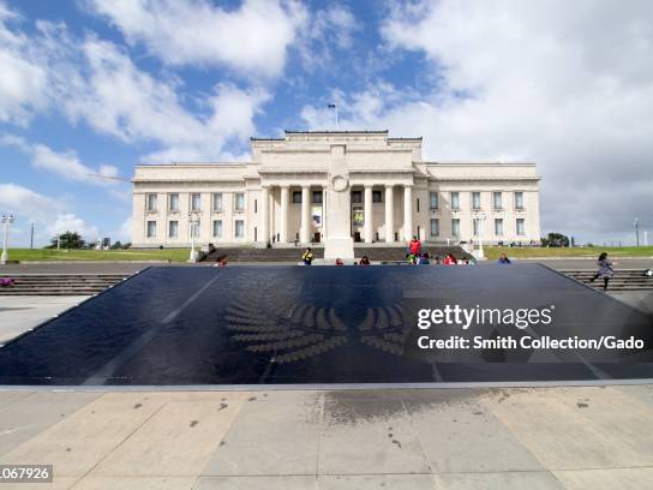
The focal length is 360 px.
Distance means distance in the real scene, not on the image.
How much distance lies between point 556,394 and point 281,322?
4.21m

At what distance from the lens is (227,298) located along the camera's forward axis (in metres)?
7.36

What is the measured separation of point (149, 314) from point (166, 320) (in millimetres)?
448

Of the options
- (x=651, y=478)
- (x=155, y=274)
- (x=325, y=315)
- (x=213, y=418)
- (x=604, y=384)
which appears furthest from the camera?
(x=155, y=274)

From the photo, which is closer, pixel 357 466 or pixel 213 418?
pixel 357 466

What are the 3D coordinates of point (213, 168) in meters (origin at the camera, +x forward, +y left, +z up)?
(66.73, 20.70, 13.97)

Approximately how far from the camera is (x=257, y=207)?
64.8 m

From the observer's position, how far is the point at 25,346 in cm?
602

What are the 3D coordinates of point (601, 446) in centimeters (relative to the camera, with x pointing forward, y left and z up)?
(332, -260, -189)

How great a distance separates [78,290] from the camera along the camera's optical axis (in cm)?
2144

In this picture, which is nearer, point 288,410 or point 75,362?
point 288,410

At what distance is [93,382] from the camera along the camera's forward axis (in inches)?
204

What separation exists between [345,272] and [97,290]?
62.1 feet

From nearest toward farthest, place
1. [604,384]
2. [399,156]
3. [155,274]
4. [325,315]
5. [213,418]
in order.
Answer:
1. [213,418]
2. [604,384]
3. [325,315]
4. [155,274]
5. [399,156]

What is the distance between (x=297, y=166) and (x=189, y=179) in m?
21.6

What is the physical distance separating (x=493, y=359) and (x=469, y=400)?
143 cm

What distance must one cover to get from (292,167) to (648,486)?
58211mm

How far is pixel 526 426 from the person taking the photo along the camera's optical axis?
3731 millimetres

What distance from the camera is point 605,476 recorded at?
2.85 metres

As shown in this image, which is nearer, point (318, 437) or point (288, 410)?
point (318, 437)

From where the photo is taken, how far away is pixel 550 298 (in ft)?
21.5

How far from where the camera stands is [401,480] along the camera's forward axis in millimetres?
2847

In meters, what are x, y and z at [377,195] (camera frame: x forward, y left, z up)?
(65.05, -9.28, 9.04)
